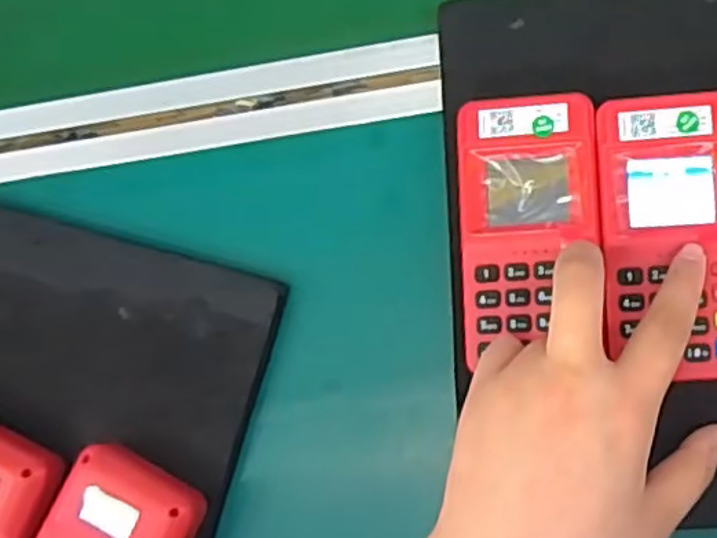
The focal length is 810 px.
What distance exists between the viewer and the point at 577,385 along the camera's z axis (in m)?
0.27

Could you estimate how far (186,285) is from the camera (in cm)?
42.1

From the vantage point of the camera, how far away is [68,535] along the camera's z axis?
1.317 feet

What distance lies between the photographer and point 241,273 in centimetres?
41.5

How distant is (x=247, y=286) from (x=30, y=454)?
0.12 m

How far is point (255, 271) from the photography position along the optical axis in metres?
0.41

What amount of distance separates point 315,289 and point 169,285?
0.07 metres

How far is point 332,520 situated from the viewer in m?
0.41

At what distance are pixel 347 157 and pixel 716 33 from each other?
0.19 metres

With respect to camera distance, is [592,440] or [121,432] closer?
[592,440]

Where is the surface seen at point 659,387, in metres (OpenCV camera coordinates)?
(0.109, 0.044, 0.278)

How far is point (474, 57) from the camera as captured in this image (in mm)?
380

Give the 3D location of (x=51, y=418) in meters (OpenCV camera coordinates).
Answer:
(-0.138, 0.070, 0.431)

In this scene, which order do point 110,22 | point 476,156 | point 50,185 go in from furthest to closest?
point 110,22 > point 50,185 > point 476,156

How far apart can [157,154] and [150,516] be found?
17.3 centimetres

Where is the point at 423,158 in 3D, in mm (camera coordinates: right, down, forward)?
(33, -53, 391)

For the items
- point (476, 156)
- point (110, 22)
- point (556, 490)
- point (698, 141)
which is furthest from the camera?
point (110, 22)

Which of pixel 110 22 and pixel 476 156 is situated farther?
pixel 110 22

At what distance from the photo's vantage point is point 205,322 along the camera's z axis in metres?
0.41

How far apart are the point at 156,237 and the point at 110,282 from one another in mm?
30

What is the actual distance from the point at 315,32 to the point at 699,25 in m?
0.36

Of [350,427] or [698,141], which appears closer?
[698,141]

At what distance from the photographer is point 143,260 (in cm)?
43.0
